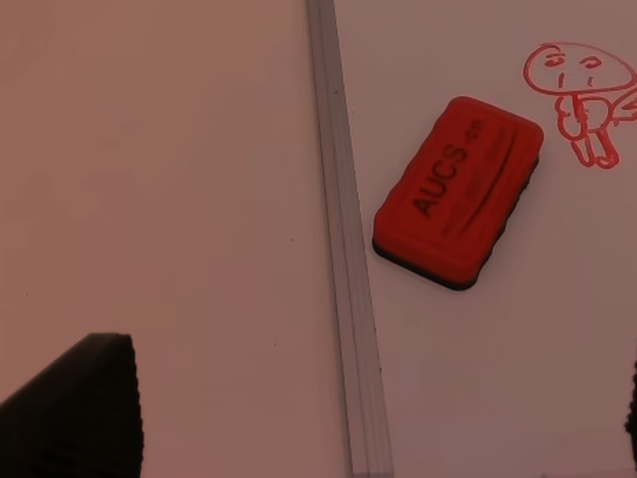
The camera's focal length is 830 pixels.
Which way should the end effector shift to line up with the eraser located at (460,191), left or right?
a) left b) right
b
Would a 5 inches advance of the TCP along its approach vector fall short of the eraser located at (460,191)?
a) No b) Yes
b
